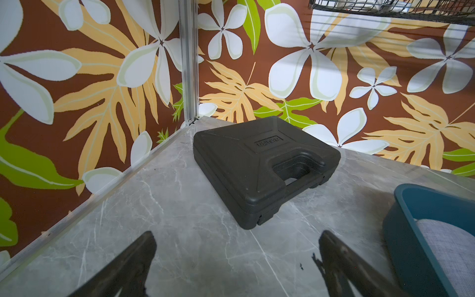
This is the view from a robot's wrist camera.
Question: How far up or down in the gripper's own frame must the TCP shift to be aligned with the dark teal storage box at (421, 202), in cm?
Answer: 9.0 down

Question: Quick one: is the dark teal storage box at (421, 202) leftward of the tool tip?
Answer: no

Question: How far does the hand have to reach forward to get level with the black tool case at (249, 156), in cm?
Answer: 17.3

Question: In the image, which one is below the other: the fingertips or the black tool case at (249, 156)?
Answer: the fingertips

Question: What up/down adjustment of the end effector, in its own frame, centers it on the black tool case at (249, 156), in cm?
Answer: 4.8 down

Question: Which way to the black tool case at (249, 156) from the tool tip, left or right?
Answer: right

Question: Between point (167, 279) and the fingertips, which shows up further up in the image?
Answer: the fingertips

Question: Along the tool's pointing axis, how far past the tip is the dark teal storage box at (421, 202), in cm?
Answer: 12.0

